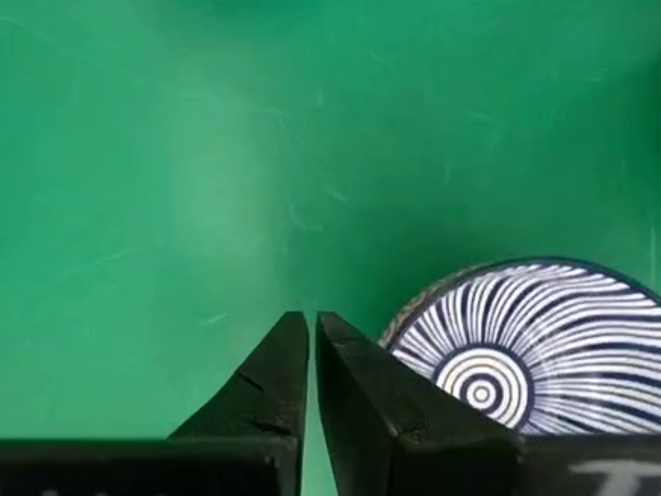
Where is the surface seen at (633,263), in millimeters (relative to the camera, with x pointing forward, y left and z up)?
(229, -130, -7)

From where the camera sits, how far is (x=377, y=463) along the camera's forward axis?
0.209 ft

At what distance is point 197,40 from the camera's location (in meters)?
0.212

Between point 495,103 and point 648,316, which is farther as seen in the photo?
point 495,103

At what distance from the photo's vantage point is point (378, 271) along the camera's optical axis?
8.70 inches

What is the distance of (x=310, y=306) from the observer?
220 millimetres

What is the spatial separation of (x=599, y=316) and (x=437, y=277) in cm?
6.7

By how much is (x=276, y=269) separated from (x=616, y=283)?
12.6 centimetres

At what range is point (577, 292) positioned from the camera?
16.8 centimetres

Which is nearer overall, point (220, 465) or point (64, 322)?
point (220, 465)

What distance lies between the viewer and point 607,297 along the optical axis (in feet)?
0.550

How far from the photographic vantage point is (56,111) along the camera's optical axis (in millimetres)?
208

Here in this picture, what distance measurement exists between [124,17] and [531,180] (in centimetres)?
19.1

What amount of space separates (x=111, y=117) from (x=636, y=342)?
218 millimetres

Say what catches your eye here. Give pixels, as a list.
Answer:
- striped bowl (554, 348)

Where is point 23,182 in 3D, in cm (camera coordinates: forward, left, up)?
(20.7, 13.7, 3.0)

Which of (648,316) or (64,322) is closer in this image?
(648,316)

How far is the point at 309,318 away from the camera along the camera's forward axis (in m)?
0.219
